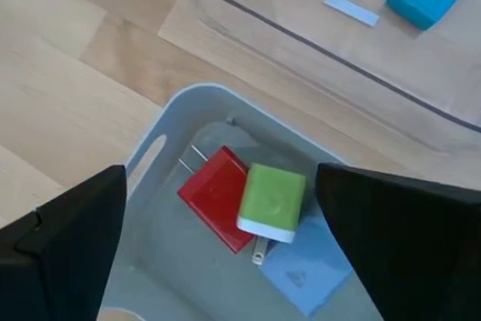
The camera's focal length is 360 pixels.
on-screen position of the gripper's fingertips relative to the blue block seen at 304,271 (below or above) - above
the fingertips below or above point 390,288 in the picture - above
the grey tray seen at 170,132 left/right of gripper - left
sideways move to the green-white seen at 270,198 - 32 millimeters right
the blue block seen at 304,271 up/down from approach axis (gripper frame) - 107 millimeters down
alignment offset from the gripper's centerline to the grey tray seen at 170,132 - 24 millimeters left and 29 millimeters down
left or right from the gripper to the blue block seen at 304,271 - right
